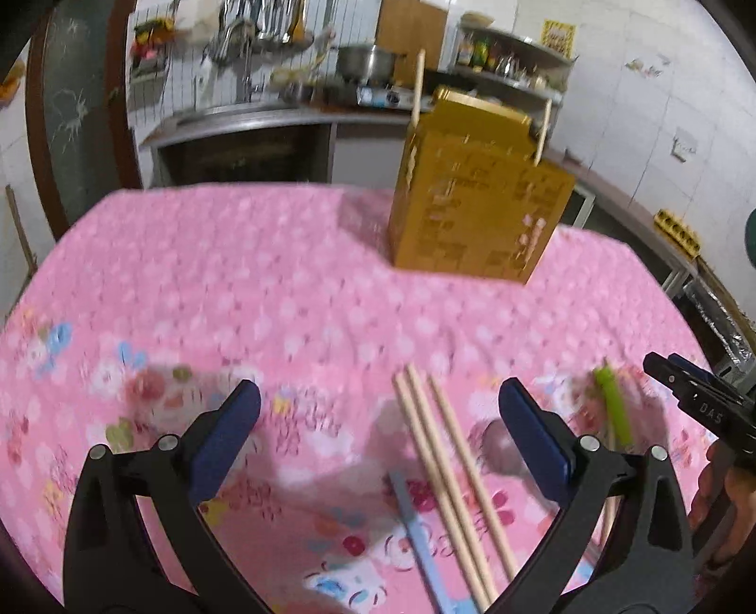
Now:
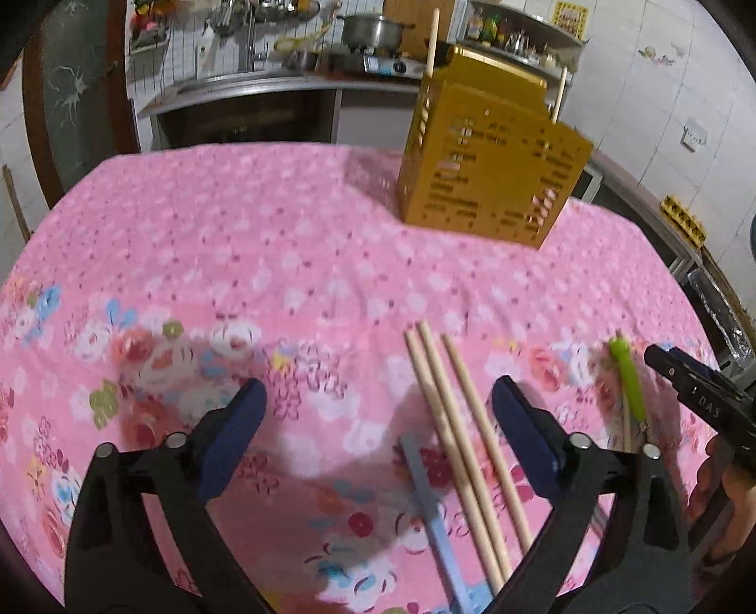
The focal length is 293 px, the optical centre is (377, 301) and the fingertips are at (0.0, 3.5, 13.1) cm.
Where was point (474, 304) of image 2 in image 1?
[460, 345]
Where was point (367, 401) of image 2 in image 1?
[359, 439]
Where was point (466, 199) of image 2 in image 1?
[453, 242]
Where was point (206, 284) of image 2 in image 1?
[211, 330]
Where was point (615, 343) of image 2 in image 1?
[601, 371]
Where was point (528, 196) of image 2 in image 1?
[512, 235]
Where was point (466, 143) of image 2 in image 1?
[451, 189]
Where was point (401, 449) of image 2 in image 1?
[389, 481]
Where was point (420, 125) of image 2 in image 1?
[407, 174]
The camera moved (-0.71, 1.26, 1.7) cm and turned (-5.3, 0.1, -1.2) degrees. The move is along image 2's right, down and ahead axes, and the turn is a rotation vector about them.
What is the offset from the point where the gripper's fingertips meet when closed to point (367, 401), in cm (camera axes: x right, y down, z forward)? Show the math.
In image 1: (359, 439)
Lens distortion: too large to triangulate
Estimated depth ≈ 14.4 cm
Right of the camera ≈ -0.5 cm
Down from the camera ≈ 5.1 cm
From the fingertips = (right, down, depth) - fingertips = (-0.5, 5.1, 14.4) - (0.0, 3.5, 13.1) = (-0.5, 1.6, 1.3) cm
Between the fingers? no
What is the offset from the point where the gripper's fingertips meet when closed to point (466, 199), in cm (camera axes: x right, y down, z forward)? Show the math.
In image 1: (453, 242)
Lens distortion: too large to triangulate
Estimated depth ≈ 23.0 cm
Right of the camera ≈ 7.5 cm
Down from the camera ≈ -8.6 cm
From the fingertips = (right, down, depth) - fingertips = (7.5, -8.6, 23.0) - (0.0, 3.5, 13.1) = (7.5, -12.1, 9.9) cm
Between the fingers? no
